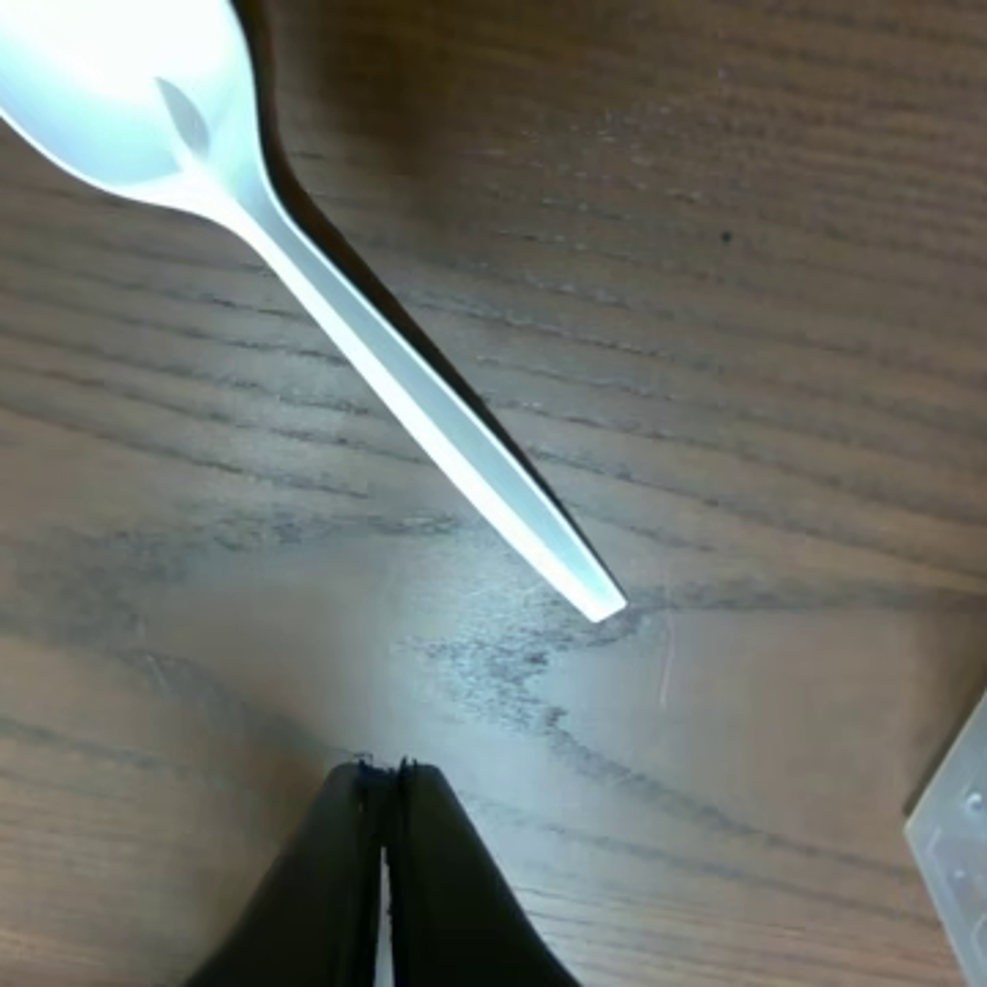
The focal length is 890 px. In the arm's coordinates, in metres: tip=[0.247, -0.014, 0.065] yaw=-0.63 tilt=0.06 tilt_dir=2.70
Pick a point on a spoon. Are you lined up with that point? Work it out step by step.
Spoon: pixel (113, 78)
Spot straight below the gripper: (396, 485)
Error right in the image ≈ -0.043 m
Error up in the image ≈ 0.069 m
Image right, in the arm's axes = (cos(yaw), sin(yaw)) = (cos(-0.63), sin(-0.63)) = (0.808, -0.589)
Image up, in the arm's axes = (-sin(yaw), cos(yaw)) = (0.589, 0.808)
Move = error right * image right + error up * image up = -0.043 * (0.808, -0.589) + 0.069 * (0.589, 0.808) = (0.006, 0.081) m
Goal = tip + move = (0.247, -0.014) + (0.006, 0.081) = (0.253, 0.067) m
Length of the move = sqrt(0.006^2 + 0.081^2) = 0.081 m
Lined up (within 0.02 m)? 0.081 >= 0.02, so no
